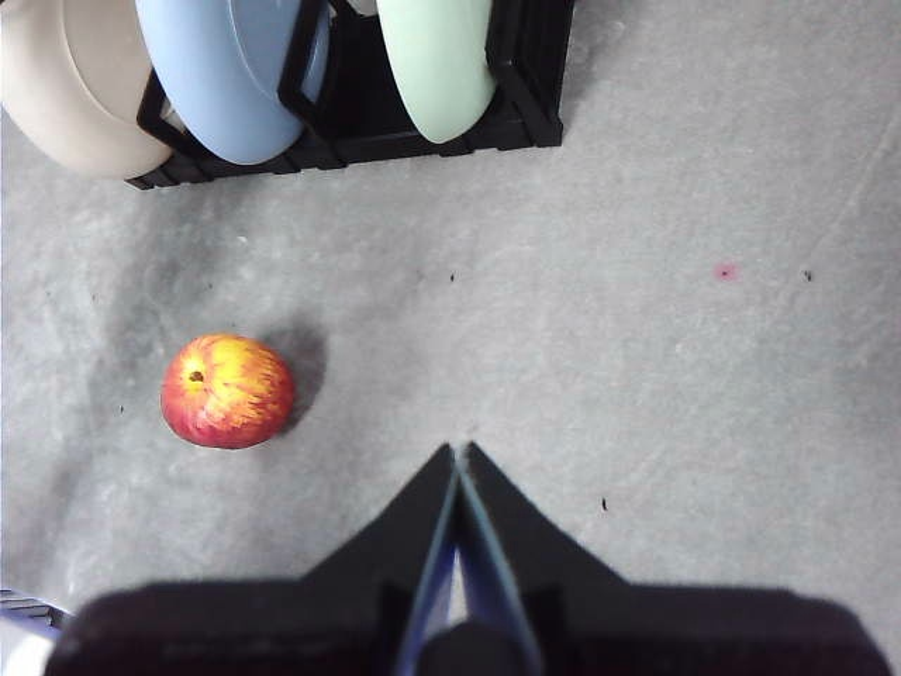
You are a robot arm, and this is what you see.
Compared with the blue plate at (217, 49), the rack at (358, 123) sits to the right in the photo.
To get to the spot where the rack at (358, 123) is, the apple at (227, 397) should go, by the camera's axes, 6.4 cm right, 19.1 cm up and 8.4 cm forward.
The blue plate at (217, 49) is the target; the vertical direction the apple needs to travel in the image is up.
